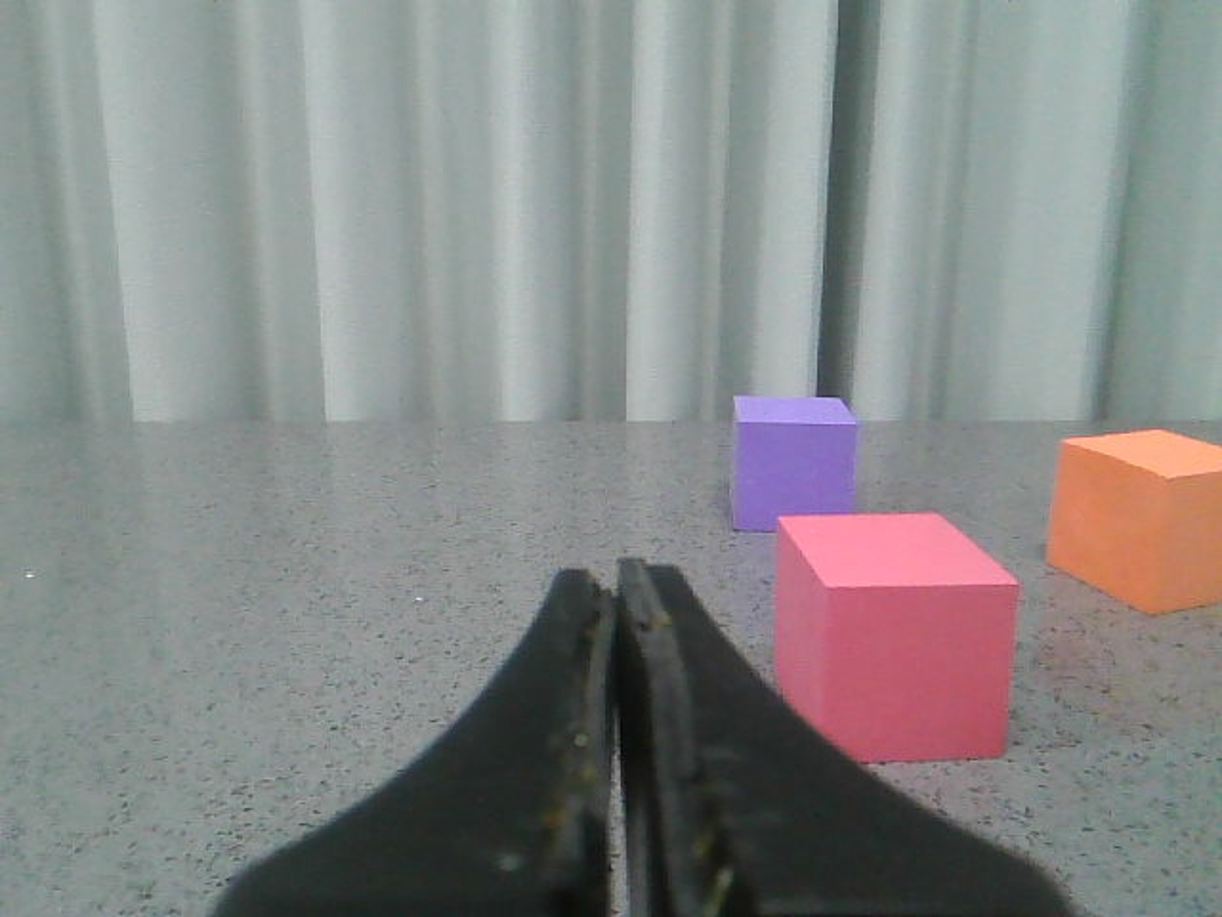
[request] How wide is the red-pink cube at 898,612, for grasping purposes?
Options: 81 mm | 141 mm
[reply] 81 mm
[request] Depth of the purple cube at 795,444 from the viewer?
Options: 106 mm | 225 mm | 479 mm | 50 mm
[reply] 479 mm
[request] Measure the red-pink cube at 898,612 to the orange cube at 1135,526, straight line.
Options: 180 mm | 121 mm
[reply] 180 mm
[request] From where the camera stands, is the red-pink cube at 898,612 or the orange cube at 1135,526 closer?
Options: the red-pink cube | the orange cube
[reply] the red-pink cube
